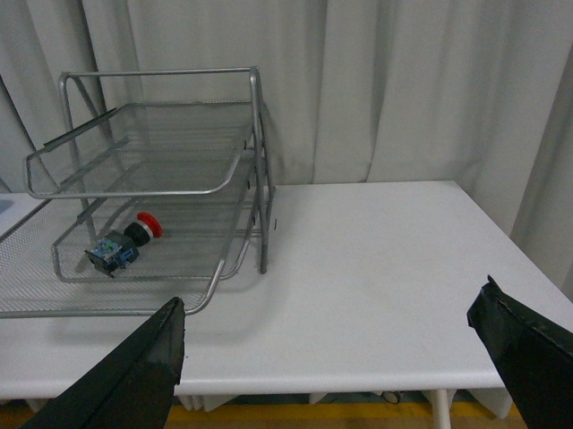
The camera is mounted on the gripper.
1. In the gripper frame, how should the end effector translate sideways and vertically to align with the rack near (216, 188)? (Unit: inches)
left: 3.5 in, then down: 4.0 in
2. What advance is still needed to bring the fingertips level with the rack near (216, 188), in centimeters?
about 28.8 cm
